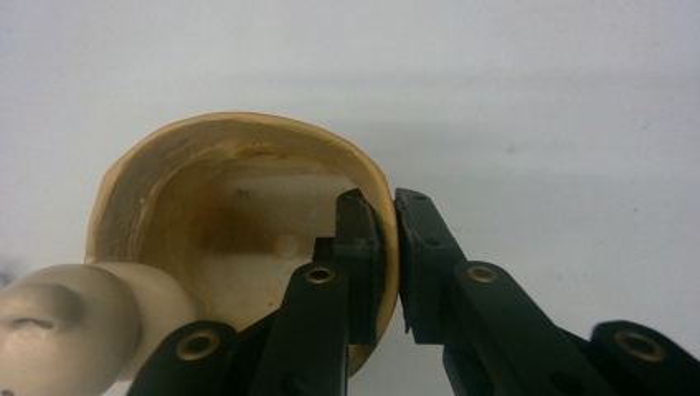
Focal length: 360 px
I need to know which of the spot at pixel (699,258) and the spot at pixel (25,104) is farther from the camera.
spot at pixel (25,104)

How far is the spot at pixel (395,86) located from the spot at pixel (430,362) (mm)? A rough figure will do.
144

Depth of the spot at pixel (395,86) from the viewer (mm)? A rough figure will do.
201

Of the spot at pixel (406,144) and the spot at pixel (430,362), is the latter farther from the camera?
Nope

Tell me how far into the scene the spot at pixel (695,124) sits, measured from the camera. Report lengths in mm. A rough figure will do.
177

